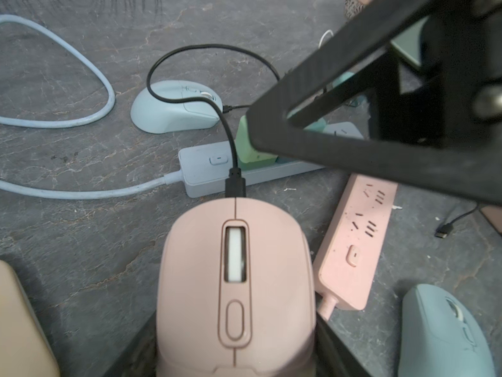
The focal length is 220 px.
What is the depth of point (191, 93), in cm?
25.1
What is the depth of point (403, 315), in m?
0.199
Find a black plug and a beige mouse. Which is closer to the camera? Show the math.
Black plug: at (445, 229), depth: about 25.4 cm
Beige mouse: at (237, 318), depth: about 6.8 cm
Compare the depths: 6.8 < 25.4
Answer: beige mouse
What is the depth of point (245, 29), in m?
0.410
